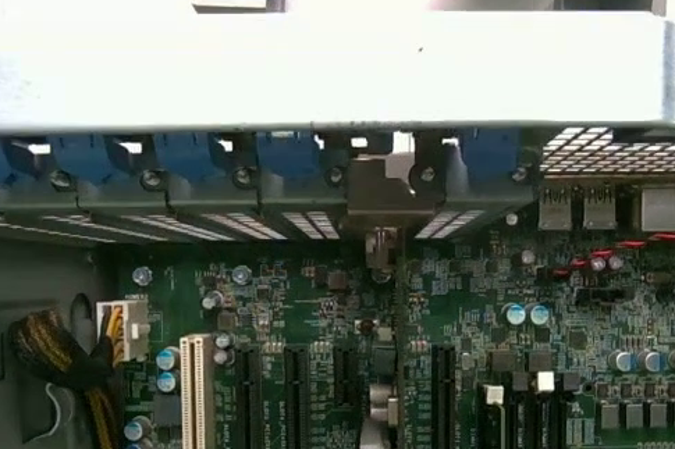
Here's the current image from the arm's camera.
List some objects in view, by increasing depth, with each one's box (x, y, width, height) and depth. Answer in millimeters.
blue plastic clip: [154, 132, 70, 50], 110 mm
blue plastic clip: [256, 132, 65, 47], 112 mm
blue plastic clip: [459, 128, 60, 53], 113 mm
cylindrical capacitor: [637, 349, 24, 24], 225 mm
cylindrical capacitor: [202, 291, 22, 19], 226 mm
cylindrical capacitor: [156, 346, 25, 25], 226 mm
cylindrical capacitor: [607, 350, 26, 23], 226 mm
cylindrical capacitor: [156, 371, 22, 22], 226 mm
cylindrical capacitor: [504, 303, 22, 24], 227 mm
cylindrical capacitor: [124, 416, 28, 26], 228 mm

